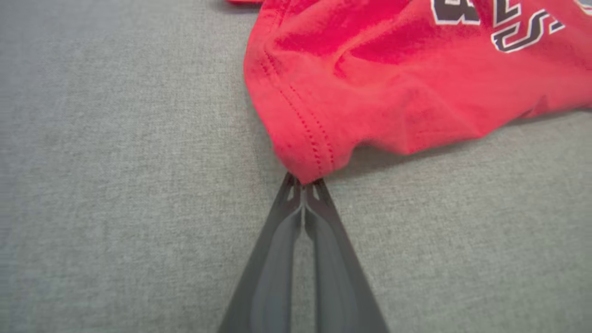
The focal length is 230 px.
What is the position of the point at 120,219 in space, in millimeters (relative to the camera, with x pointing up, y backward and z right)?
(-26, -97, -77)

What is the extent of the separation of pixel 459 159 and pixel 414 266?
0.218 ft

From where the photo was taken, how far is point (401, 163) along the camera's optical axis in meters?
0.12

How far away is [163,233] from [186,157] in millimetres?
37

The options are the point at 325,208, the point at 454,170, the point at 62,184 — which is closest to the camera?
the point at 325,208

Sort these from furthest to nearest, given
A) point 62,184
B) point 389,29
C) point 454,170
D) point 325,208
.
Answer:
point 389,29 → point 454,170 → point 62,184 → point 325,208

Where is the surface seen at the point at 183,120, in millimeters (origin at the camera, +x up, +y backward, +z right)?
(22, -123, -61)

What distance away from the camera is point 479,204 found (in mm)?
115

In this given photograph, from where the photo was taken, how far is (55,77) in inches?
5.27

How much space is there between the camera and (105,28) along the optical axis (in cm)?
16.3

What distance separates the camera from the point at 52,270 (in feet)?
0.28

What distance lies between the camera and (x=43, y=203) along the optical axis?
0.316 ft

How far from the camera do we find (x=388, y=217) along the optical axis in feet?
0.35

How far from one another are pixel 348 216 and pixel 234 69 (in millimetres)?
113

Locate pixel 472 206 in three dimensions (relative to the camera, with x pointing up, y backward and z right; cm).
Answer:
(-2.4, -11.4, 9.1)

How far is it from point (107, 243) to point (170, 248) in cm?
2.7

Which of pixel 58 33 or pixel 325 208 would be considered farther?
pixel 58 33

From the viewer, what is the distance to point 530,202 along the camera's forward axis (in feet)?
0.39

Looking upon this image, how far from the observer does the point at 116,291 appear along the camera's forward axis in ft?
0.28

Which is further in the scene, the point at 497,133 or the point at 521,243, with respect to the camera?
the point at 497,133

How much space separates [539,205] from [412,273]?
0.09 m

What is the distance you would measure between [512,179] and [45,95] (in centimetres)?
27.5

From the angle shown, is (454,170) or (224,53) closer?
(454,170)
